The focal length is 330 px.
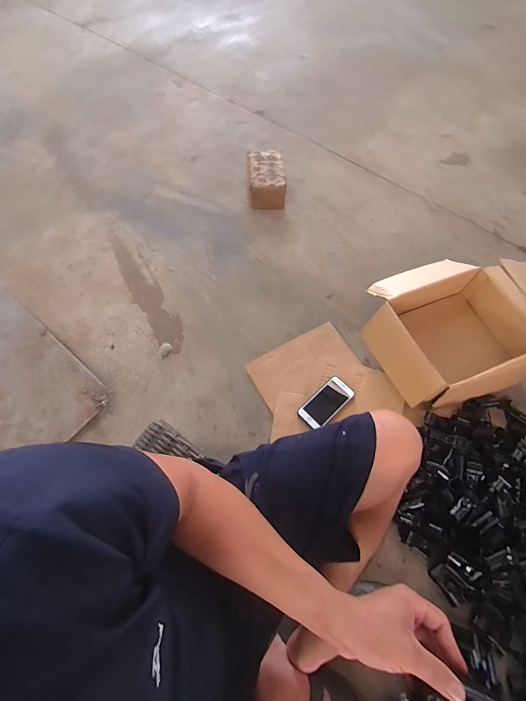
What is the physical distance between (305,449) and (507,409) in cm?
70.7

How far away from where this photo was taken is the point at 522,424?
87.2 centimetres

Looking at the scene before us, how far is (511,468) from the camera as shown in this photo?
0.785 metres

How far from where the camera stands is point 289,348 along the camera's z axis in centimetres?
97.8

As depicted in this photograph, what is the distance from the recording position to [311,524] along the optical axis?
47.9 cm

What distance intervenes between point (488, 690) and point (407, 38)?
274.9cm

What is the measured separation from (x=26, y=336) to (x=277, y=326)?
760 mm

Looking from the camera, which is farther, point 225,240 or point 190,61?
point 190,61

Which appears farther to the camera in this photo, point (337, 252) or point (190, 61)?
point (190, 61)

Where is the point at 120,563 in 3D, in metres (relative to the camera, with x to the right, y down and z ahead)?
(-0.082, 0.123, 0.193)

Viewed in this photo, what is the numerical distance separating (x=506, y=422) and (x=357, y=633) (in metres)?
0.747

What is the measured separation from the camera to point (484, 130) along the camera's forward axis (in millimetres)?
1602

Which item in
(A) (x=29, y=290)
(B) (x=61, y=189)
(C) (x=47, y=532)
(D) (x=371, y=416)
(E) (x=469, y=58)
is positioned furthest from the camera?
(E) (x=469, y=58)

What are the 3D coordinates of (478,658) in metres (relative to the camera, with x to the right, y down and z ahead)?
(0.431, 0.616, 0.668)

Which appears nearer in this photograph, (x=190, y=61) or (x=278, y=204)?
(x=278, y=204)

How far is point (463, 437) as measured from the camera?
0.810m

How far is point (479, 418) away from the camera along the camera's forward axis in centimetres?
88.4

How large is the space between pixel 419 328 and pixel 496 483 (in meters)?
0.478

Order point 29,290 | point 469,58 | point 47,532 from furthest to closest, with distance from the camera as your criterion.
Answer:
point 469,58 → point 29,290 → point 47,532

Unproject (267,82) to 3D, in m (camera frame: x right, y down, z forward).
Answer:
(0.023, -1.328, 1.655)

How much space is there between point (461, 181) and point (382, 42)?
3.463 ft

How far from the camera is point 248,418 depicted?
2.950 ft

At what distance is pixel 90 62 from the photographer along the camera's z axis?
174.1 centimetres
